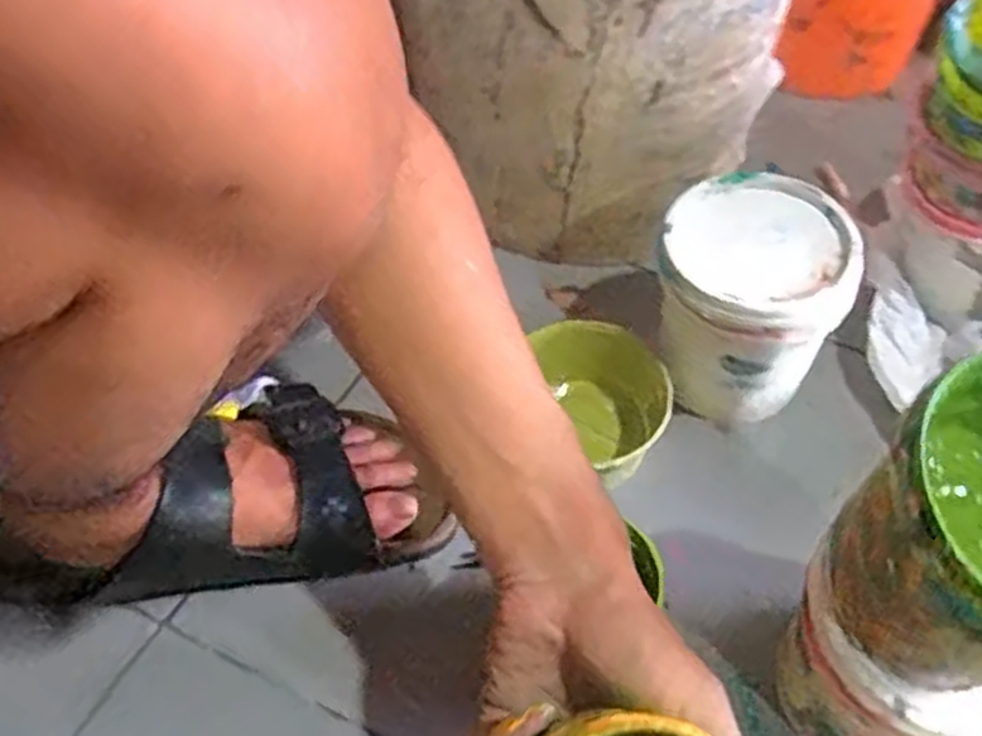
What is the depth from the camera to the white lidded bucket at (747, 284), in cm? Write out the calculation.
Edge pixels: (760, 172), (760, 422)
Physical span parallel to the image plane ≈ 17.1 cm
Apparent span = 422 - 172 = 250 px
Focal length ≈ 900 px
Depth = focal length × physical span / apparent span = 900 × 17.1 / 250 = 61.6 cm
